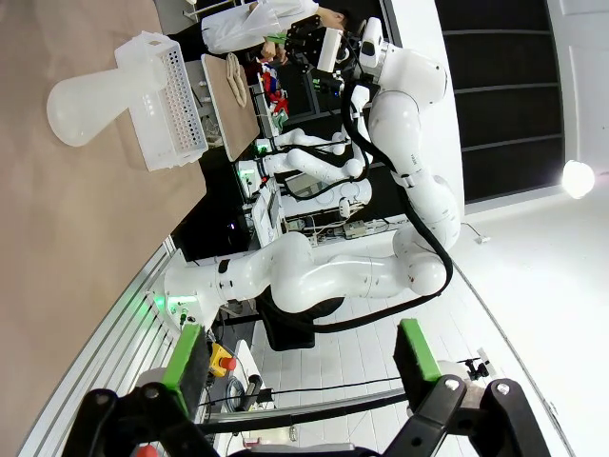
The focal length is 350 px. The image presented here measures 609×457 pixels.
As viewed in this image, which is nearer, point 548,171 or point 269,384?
point 269,384

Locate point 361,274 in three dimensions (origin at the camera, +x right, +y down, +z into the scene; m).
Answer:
(0.131, 0.092, 0.774)

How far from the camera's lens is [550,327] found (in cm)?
239.9

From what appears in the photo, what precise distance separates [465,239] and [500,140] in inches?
64.61

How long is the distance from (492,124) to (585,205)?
6.142ft

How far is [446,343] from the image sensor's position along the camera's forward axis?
2712 mm

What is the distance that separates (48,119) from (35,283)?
220 millimetres

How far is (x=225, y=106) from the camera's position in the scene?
1.797 m

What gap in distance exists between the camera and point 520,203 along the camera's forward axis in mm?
4391

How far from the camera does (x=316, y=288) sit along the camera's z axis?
30.02 inches

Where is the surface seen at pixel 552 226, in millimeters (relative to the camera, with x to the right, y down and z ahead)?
(3226, -107, 3649)

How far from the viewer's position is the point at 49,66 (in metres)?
0.354

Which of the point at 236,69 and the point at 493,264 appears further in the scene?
the point at 493,264

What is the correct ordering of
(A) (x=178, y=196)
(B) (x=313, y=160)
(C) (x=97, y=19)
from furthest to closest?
(B) (x=313, y=160)
(A) (x=178, y=196)
(C) (x=97, y=19)

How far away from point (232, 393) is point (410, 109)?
919mm

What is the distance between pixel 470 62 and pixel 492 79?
1.356ft

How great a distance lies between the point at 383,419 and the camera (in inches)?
88.40

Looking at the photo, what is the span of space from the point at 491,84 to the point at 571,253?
8.288 ft

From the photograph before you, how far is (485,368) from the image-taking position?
0.527 metres

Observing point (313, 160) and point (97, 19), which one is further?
point (313, 160)

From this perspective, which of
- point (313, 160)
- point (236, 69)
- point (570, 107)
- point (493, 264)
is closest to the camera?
point (313, 160)

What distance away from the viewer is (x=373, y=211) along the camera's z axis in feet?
16.643

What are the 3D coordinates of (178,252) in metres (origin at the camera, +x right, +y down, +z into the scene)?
(-0.363, 0.053, 0.956)
